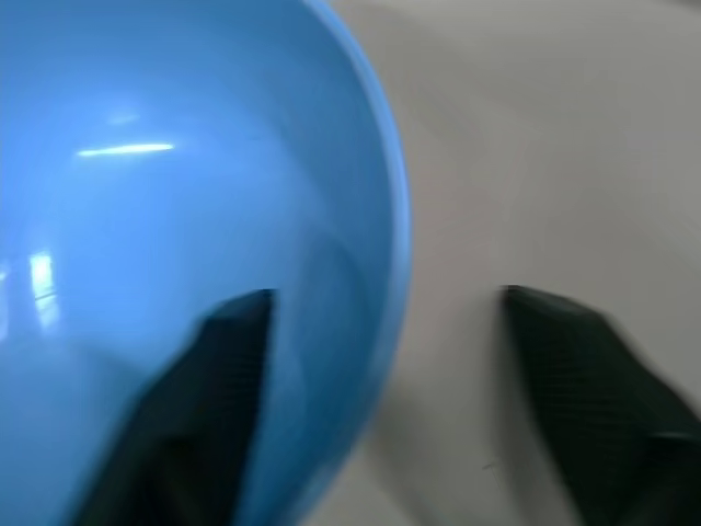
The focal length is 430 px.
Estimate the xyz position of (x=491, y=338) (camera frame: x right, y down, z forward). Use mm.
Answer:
(33, 17, 100)

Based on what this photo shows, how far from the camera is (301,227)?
0.11 meters

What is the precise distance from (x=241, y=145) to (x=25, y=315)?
0.08 metres

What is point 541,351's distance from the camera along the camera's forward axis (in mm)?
84

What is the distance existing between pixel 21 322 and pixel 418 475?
112 mm

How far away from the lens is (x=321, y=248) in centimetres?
10.3

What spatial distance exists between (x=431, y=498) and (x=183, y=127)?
0.11 meters

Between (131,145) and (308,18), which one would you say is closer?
(308,18)

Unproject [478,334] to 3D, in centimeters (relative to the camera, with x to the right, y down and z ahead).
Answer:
(3.0, 1.7, 10.1)

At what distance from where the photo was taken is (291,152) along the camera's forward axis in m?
0.11

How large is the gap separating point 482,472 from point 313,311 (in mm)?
50

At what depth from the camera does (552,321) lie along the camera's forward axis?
0.08 m

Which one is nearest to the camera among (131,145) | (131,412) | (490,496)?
(131,412)

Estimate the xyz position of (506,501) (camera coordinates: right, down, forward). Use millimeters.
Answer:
(32, 49, 88)

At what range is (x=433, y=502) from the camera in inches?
3.62

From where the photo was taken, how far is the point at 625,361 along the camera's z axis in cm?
6.9

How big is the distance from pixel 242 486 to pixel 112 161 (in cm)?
9.9

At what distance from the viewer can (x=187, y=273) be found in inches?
4.57

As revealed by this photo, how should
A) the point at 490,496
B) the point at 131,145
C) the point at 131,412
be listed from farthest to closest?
the point at 131,145
the point at 490,496
the point at 131,412

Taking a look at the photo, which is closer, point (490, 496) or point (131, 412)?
point (131, 412)

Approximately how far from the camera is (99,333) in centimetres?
11.6

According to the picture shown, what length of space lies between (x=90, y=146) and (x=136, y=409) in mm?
91

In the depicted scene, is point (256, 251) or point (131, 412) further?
point (256, 251)
